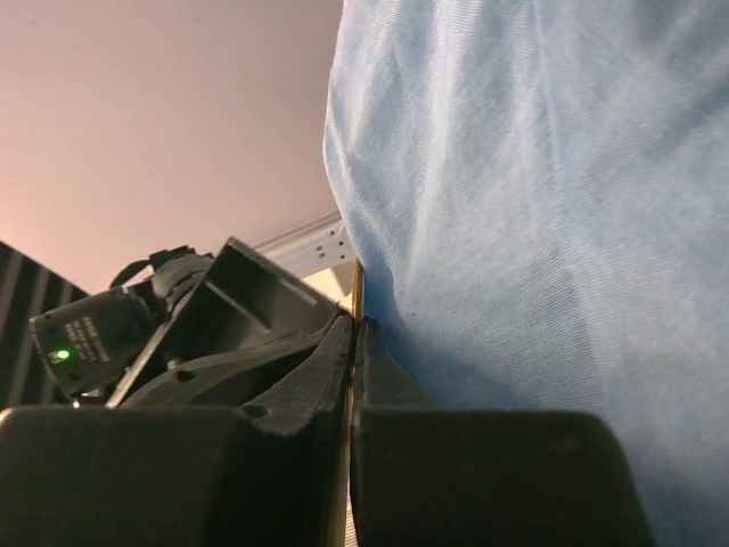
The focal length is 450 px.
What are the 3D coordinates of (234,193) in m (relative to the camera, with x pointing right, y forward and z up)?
(-0.261, 0.840, 0.146)

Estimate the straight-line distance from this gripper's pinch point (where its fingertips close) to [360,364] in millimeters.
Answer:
47

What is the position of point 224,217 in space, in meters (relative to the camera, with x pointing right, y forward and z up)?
(-0.289, 0.875, 0.105)

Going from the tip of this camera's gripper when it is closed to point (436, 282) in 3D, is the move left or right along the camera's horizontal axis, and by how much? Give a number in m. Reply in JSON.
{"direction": "right", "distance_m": 0.024}

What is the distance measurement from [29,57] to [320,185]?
0.47 meters

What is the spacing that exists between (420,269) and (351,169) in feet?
0.13

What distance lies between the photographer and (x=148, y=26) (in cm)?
61.8

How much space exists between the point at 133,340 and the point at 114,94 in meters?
0.54

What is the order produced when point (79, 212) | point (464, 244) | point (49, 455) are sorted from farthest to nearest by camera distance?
point (79, 212)
point (464, 244)
point (49, 455)

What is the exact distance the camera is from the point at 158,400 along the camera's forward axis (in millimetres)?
171

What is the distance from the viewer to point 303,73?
718mm

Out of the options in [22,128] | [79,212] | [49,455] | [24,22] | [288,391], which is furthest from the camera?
[79,212]

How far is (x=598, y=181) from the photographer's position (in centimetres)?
9.7

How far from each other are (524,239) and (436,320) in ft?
0.12

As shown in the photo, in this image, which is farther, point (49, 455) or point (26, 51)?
point (26, 51)

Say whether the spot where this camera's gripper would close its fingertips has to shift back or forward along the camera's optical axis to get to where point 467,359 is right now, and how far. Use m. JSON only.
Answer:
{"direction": "back", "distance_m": 0.023}

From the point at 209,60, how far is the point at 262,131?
0.14 metres

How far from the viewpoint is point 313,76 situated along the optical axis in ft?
2.38

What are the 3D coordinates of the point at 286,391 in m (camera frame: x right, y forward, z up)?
(-0.016, 0.085, -0.023)

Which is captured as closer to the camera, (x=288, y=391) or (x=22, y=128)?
(x=288, y=391)

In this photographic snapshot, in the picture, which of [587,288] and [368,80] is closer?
[587,288]

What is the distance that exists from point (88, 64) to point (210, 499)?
0.78 m

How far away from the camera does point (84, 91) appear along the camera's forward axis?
2.130 ft

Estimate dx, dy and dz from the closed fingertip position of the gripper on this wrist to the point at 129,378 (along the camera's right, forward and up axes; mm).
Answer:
(-112, 66, -34)

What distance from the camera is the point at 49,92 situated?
0.64 metres

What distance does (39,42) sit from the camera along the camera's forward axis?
59.5 cm

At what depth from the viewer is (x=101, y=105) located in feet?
2.20
